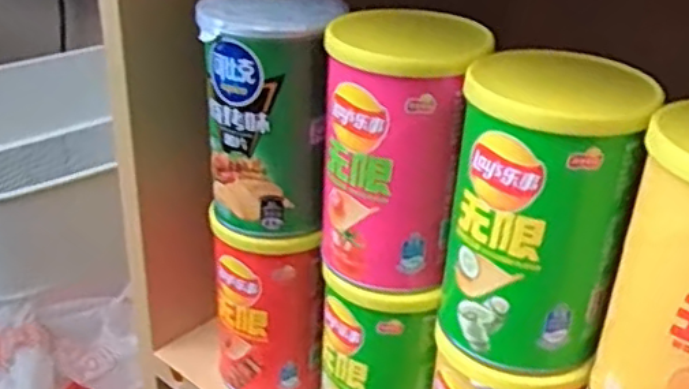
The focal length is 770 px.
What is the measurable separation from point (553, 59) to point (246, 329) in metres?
0.220

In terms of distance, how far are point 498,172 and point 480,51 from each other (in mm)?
62

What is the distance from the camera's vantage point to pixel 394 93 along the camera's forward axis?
30.5 centimetres

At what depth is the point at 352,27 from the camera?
1.051 feet

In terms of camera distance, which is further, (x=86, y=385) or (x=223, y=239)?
(x=86, y=385)

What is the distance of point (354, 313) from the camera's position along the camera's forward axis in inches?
14.30

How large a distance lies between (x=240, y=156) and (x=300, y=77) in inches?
1.98

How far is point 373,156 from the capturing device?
31.8cm

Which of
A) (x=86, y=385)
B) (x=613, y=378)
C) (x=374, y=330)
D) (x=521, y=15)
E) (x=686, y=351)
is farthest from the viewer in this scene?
(x=86, y=385)

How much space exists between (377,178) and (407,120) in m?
0.029

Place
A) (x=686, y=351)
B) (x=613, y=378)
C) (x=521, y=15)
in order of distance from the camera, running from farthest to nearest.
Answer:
(x=521, y=15) → (x=613, y=378) → (x=686, y=351)

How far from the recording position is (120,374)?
0.824m

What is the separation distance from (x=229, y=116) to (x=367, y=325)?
0.118m

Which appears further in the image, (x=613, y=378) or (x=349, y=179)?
(x=349, y=179)

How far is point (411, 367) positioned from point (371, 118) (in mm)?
130

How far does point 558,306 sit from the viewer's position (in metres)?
0.292

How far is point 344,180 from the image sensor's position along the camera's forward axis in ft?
1.112

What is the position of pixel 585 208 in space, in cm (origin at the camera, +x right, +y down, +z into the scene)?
(8.7, 0.5, 27.7)

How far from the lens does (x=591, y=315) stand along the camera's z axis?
0.976 ft

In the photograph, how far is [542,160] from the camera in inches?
10.44

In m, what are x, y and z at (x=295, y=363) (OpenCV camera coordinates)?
(-0.028, 0.096, 0.433)

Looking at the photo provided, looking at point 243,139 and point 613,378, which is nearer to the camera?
point 613,378

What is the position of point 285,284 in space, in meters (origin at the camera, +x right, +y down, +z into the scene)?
(-0.031, 0.048, 0.405)
